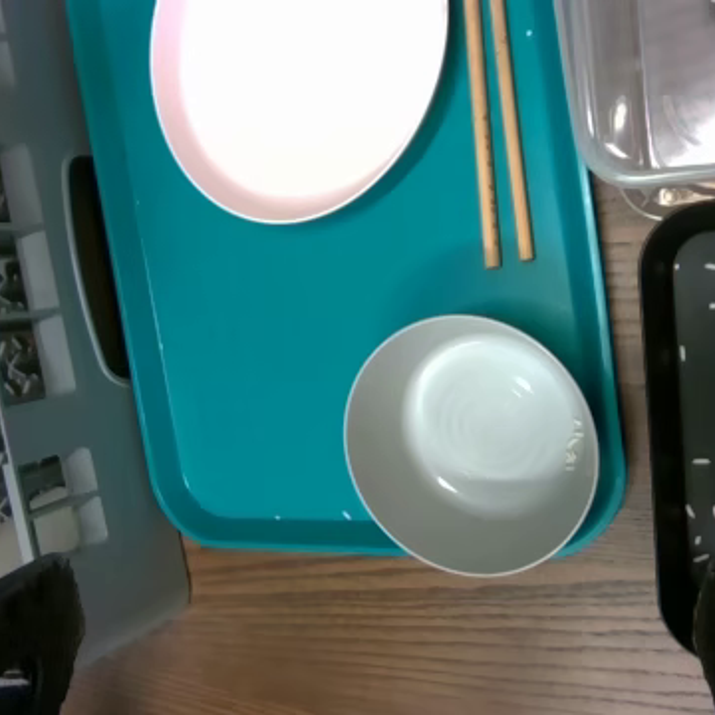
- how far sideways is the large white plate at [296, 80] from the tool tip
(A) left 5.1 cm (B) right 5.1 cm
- (A) left 5.1 cm
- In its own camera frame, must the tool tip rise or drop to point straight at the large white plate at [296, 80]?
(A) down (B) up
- (B) up
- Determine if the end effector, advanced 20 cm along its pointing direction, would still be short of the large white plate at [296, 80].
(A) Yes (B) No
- (A) Yes
